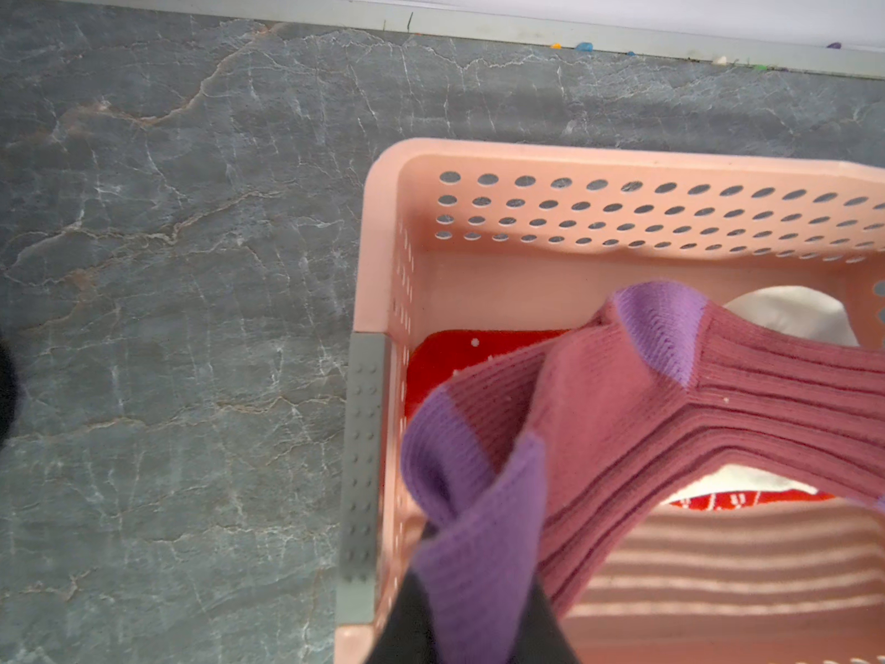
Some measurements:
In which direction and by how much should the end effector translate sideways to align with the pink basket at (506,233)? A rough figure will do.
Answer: 2 cm to the right
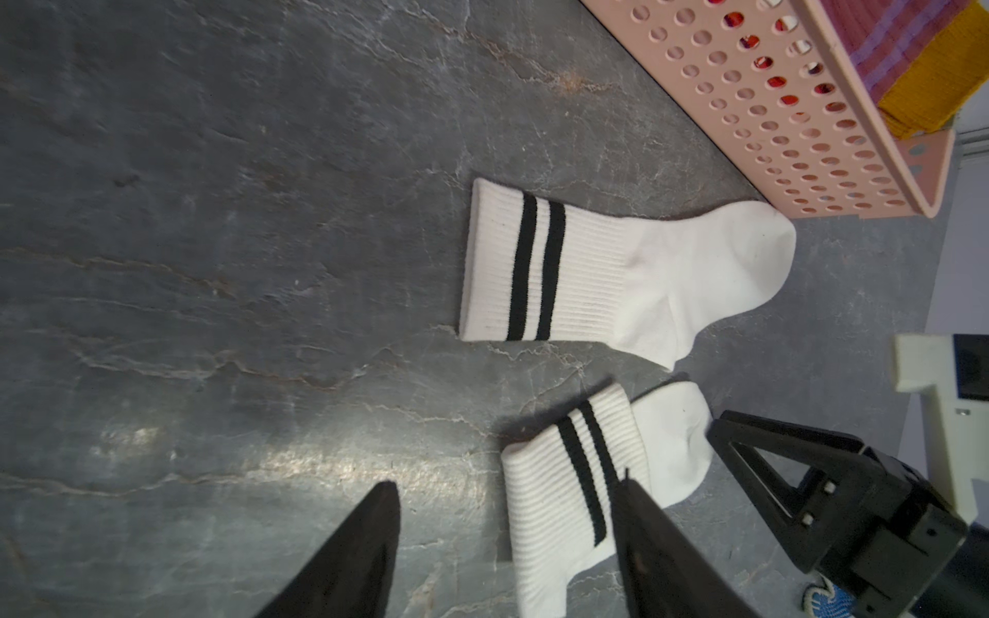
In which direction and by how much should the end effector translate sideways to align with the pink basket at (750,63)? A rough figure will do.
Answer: 13 cm to the right
